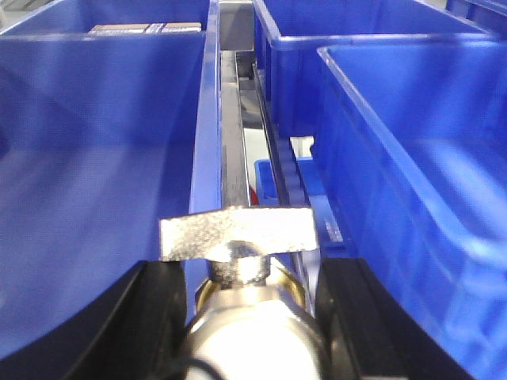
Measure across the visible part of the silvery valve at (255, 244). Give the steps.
Real size: about 4.4 cm
Edge pixels: (161, 255), (315, 237)
Apparent size = sqrt((315 - 161)^2 + (255 - 237)^2) = 155 px
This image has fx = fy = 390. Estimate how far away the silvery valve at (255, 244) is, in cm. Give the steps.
Distance = focal length * real size / apparent size = 390 * 4.4 / 155 = 11.1 cm
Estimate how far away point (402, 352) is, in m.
0.072
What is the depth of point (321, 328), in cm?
9.8
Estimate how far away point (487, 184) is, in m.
0.550
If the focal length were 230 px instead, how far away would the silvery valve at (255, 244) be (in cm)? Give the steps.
Distance = focal length * real size / apparent size = 230 * 4.4 / 155 = 6.5 cm
